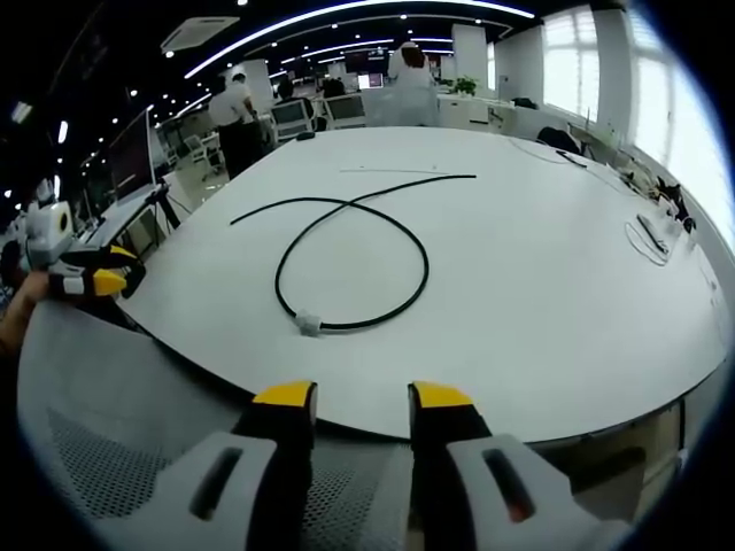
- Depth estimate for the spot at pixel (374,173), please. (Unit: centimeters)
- I'd estimate 57.2cm.
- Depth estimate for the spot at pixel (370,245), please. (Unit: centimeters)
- I'd estimate 37.3cm.
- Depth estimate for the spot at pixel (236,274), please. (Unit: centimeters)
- I'd estimate 36.2cm.
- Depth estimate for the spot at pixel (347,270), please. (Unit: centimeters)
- I'd estimate 33.9cm.
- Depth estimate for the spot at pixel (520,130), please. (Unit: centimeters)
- I'd estimate 107.7cm.
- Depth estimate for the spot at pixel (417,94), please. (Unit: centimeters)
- I'd estimate 111.0cm.
